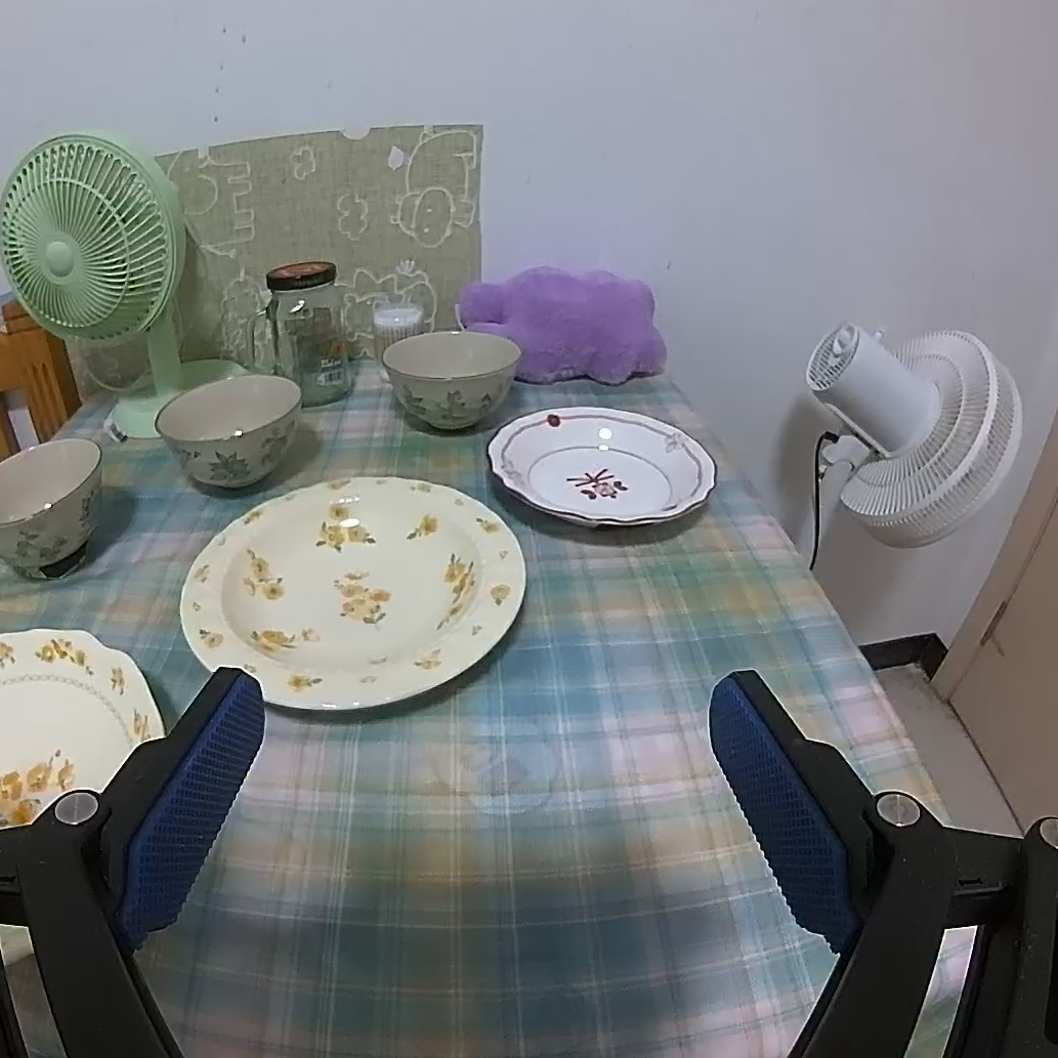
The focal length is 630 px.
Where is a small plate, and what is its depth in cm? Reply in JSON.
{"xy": [583, 463], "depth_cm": 51.8}
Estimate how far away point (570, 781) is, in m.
0.281
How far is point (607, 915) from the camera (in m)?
0.222
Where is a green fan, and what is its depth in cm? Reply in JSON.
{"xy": [88, 227], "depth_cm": 42.2}
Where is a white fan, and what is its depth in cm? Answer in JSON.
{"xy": [930, 412], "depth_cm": 59.1}
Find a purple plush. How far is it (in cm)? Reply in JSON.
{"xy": [589, 324], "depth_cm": 64.3}
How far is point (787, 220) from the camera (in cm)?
66.6
